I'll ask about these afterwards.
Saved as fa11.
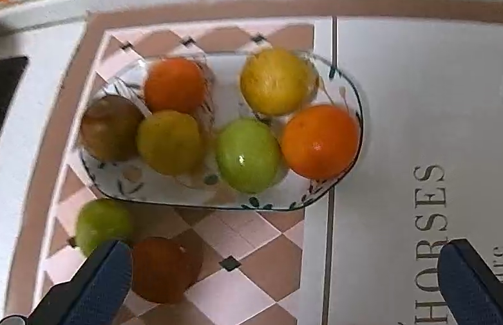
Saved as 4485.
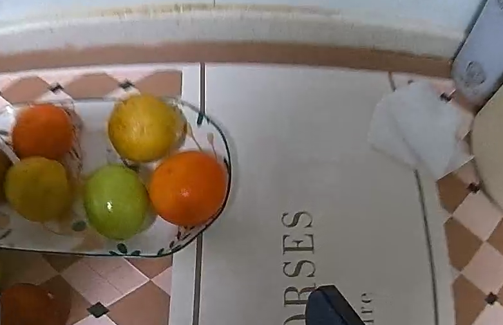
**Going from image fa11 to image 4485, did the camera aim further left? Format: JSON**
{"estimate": "no"}

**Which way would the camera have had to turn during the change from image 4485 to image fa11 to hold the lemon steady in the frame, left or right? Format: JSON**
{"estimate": "right"}

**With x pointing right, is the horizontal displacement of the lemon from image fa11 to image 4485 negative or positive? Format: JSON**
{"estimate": "negative"}

